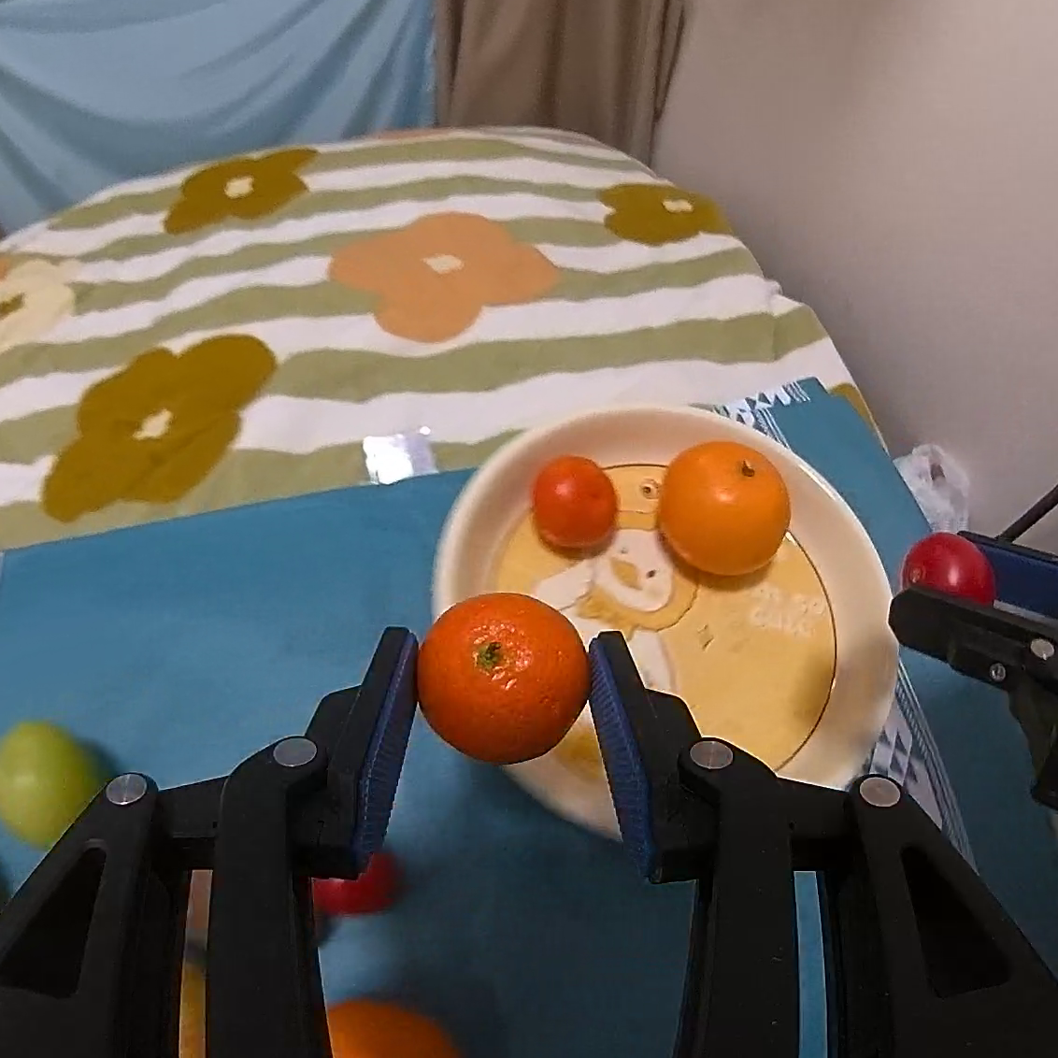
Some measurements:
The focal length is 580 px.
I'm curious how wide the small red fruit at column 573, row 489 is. 3.5 cm
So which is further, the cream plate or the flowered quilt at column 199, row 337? the flowered quilt
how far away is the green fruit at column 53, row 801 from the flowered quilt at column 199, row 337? 58.1 cm
